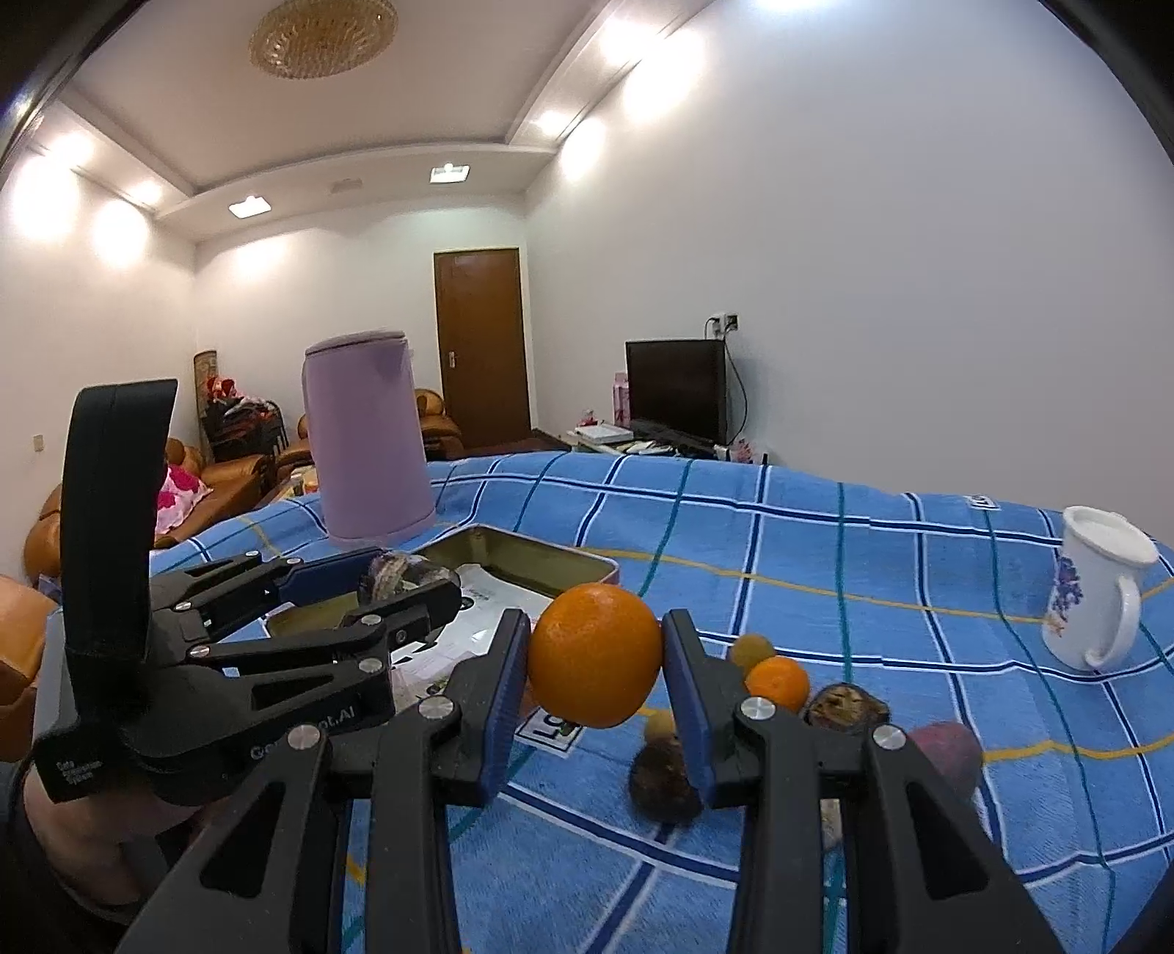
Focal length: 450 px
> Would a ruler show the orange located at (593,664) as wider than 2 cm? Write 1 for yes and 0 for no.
1
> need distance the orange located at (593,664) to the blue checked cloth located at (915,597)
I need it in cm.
31.7
